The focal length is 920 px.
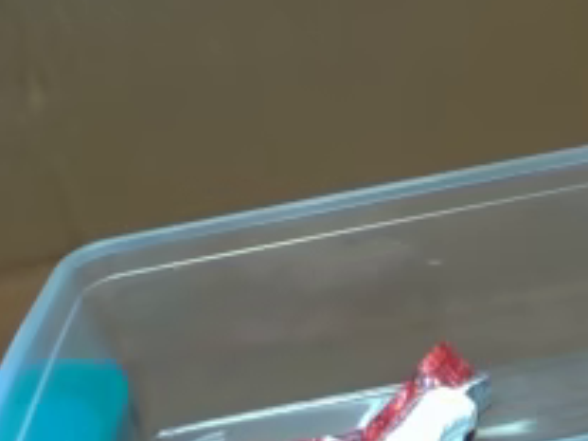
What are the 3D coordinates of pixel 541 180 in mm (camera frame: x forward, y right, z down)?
(391, 107, -17)

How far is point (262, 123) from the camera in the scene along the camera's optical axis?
0.607 metres

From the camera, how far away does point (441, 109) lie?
1.976 ft

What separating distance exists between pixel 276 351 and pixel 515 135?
0.273 m

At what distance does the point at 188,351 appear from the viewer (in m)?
0.417

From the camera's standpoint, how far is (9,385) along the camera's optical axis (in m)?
0.310

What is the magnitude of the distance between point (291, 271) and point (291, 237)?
0.016m

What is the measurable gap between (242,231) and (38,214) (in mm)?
283

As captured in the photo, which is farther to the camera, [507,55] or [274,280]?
[507,55]

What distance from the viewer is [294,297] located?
0.408 m

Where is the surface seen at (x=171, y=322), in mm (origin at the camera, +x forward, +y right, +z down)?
(410, -53, 45)

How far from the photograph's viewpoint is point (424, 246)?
40.1 cm

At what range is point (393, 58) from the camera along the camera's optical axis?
1.930ft

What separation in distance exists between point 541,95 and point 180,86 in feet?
0.770

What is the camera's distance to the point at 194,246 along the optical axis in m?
0.396

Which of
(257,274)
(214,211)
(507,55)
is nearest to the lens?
(257,274)

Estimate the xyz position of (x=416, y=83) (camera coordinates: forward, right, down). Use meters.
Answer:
(0.595, 0.080, -0.088)

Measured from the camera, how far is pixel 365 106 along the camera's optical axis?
60.1 centimetres

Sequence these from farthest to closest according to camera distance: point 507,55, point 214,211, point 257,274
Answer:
point 214,211 → point 507,55 → point 257,274

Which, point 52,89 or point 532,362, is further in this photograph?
point 52,89

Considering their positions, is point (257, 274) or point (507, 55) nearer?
point (257, 274)

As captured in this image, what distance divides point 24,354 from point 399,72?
340 millimetres

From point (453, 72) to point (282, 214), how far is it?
0.242 meters
